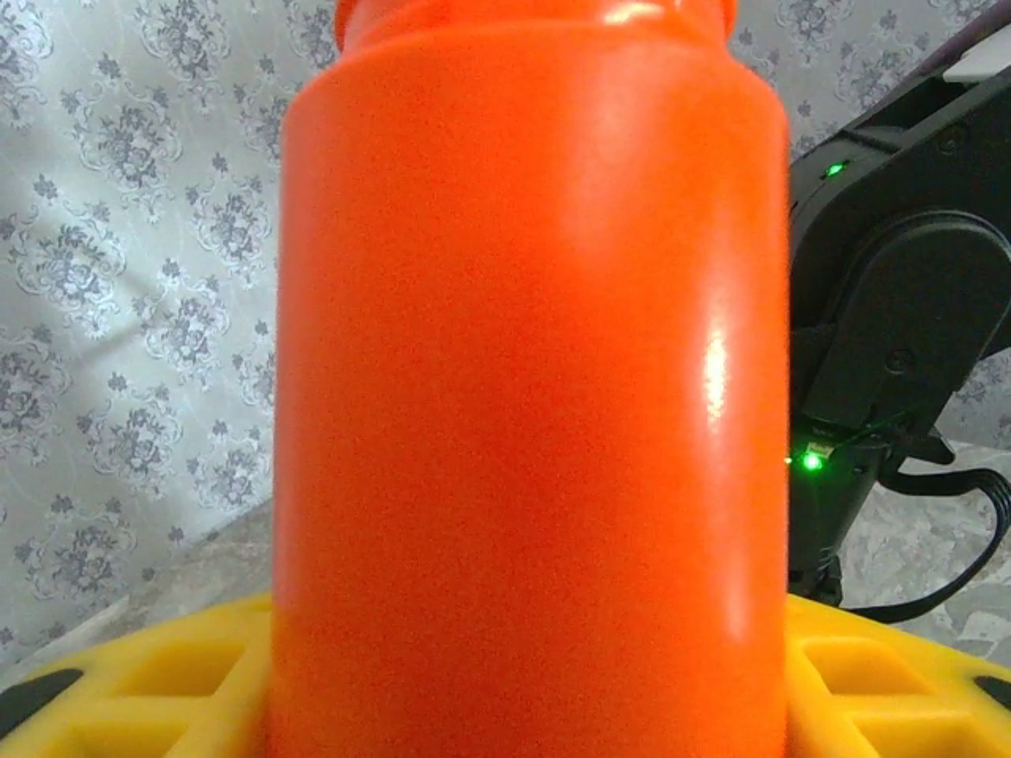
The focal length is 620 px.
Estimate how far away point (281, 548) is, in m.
0.060
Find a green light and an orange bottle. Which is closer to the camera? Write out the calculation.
Green light: pixel (812, 461), depth ≈ 18.1 cm
Orange bottle: pixel (531, 559), depth ≈ 4.9 cm
Comparison: 4.9 < 18.1
Closer: orange bottle
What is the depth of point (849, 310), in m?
0.146
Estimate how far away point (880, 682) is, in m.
0.066
